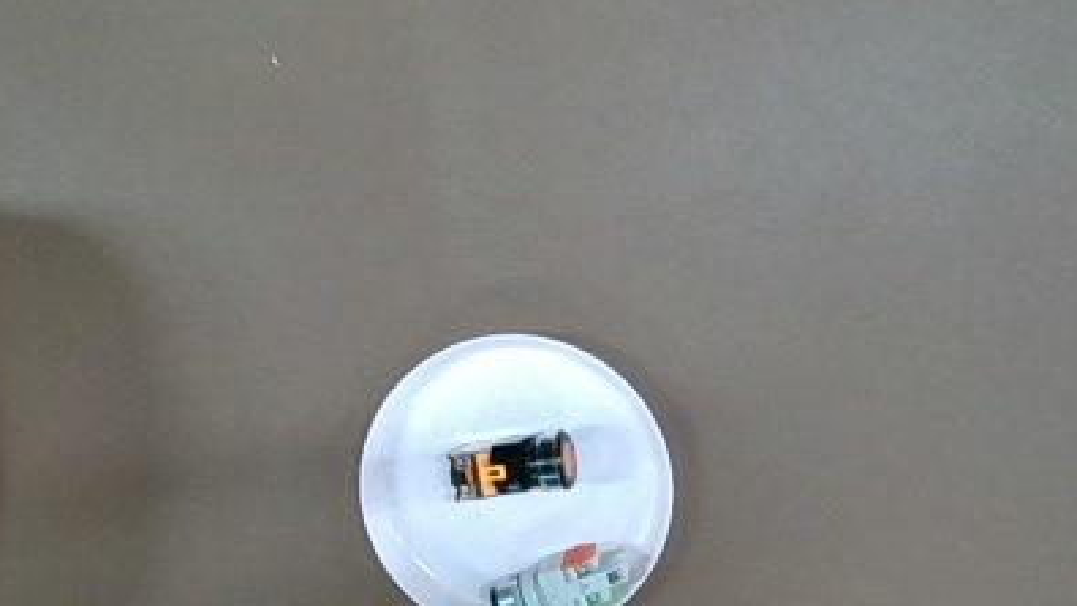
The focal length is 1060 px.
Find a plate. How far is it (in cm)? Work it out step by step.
Location: (490, 387)
Endpoints: (360, 487), (673, 487)
Size in the image = 673 - 360 = 313 px
Actual size: about 18.4 cm
Depth = focal length * actual size / size in the image = 1060 * 18.4 / 313 = 62.3 cm
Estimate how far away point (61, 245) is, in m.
0.62
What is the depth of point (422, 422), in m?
0.62
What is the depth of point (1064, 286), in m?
0.59
